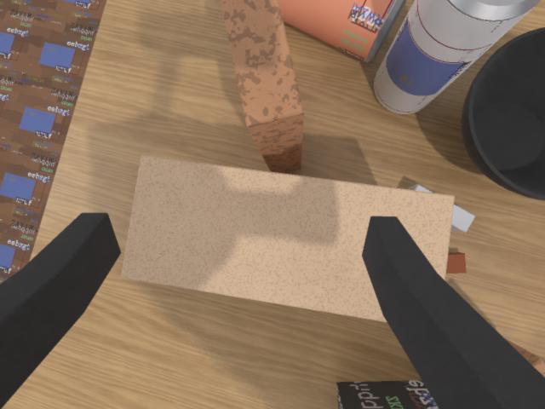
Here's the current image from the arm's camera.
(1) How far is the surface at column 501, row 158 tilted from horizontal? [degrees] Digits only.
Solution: 0
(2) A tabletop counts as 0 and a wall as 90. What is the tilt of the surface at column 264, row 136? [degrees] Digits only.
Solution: 90
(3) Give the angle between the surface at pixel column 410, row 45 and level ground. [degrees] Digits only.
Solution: 90
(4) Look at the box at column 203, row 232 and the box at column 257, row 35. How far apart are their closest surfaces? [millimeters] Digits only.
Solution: 15
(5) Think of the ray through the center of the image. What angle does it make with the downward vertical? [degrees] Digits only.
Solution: 6
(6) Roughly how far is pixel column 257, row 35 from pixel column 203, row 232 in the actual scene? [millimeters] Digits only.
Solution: 100
